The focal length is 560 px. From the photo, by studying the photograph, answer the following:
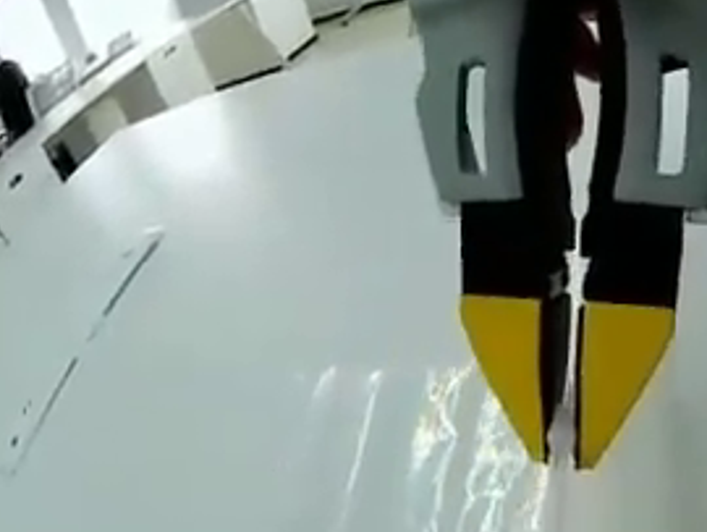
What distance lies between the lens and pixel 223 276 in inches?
18.66

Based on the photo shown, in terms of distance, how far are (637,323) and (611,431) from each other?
0.033 metres

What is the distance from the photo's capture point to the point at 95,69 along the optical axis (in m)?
4.224

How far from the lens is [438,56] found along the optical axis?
0.142m

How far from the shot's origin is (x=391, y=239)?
15.98 inches

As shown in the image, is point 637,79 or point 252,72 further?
point 252,72

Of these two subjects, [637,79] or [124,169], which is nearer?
[637,79]

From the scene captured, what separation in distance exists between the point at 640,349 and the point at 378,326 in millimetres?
219

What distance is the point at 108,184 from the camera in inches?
36.80

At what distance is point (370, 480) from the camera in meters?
0.257

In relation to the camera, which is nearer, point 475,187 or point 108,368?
point 475,187

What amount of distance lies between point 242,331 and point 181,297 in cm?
11.2

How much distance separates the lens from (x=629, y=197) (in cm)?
12.5

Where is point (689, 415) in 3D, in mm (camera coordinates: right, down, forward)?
(145, 66, 204)

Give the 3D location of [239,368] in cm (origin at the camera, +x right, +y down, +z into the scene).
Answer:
(-8.0, 6.6, 36.9)

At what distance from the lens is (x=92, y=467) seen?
0.362 m

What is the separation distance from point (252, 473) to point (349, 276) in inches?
6.10
